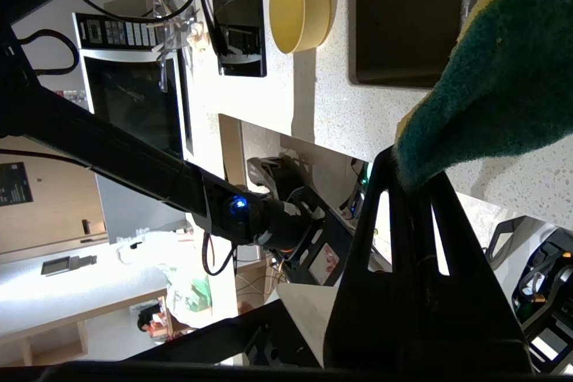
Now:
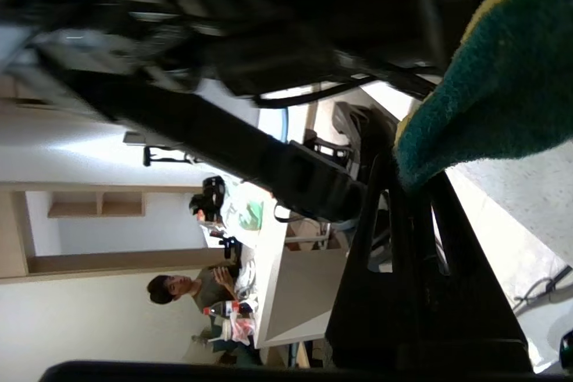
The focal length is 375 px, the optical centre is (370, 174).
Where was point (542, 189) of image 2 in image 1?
[391, 134]
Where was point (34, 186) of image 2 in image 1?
out of view
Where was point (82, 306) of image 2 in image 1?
out of view
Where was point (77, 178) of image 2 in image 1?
out of view
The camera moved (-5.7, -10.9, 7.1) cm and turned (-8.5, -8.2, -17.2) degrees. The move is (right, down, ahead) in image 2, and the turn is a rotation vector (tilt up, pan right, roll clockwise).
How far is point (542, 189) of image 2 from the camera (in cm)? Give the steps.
Same point in image 1: (391, 134)
Lens distortion: small
With the camera's turn undone = (391, 134) rotated by (8.5, 8.2, 17.2) degrees = (466, 92)
Shift in y = 92 - 189 = -97 px
Pixels from centre = 92 - 174 = -82 px
Depth = (focal length × move down - pixels from centre × move ahead) / shift = (375 × (-10.9) - (-82) × 7.1) / (-97) = (-4087.5 - (-582.2)) / (-97) = -3505.3 / (-97) = 36.1 cm
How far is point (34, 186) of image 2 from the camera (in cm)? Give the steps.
Same point in image 1: out of view, so can't triangulate
Depth ≈ 281.5 cm
